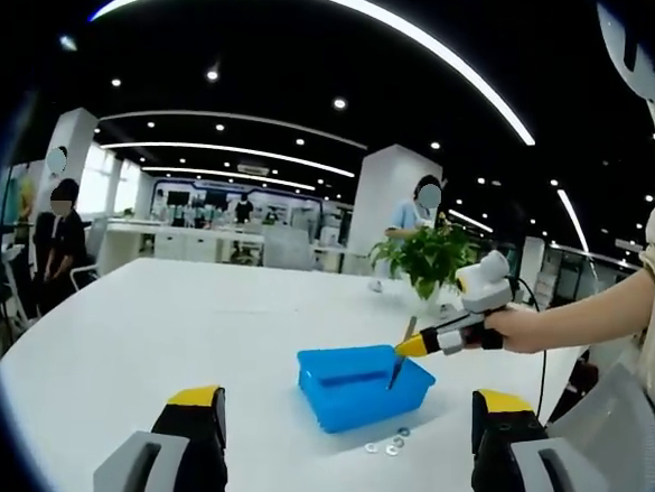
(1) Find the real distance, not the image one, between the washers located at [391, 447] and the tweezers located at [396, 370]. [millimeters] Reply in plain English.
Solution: Estimated: 130 mm.
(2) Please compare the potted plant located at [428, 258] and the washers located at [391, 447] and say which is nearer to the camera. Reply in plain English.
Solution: I'd say the washers.
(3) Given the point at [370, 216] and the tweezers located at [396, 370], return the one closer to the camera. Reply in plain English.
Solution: It's the tweezers located at [396, 370].
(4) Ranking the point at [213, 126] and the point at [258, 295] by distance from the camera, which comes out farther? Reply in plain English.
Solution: It's the point at [213, 126].
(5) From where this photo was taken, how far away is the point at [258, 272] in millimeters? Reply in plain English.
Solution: Roughly 1005 mm from the viewpoint.
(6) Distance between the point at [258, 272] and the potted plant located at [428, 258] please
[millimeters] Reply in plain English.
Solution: Around 699 mm, point to point.
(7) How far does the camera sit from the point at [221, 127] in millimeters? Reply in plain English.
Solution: 3470 mm, roughly.
